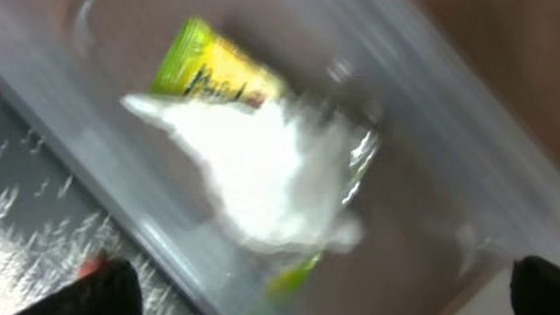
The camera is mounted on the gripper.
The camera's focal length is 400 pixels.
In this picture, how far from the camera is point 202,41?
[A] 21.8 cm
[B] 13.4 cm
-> [A]
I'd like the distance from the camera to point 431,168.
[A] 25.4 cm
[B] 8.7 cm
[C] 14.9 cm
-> [A]
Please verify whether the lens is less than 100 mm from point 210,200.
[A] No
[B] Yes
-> [A]
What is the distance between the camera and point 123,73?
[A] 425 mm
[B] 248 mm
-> [B]
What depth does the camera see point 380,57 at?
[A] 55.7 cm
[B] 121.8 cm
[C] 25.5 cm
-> [C]
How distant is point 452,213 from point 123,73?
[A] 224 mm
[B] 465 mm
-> [A]
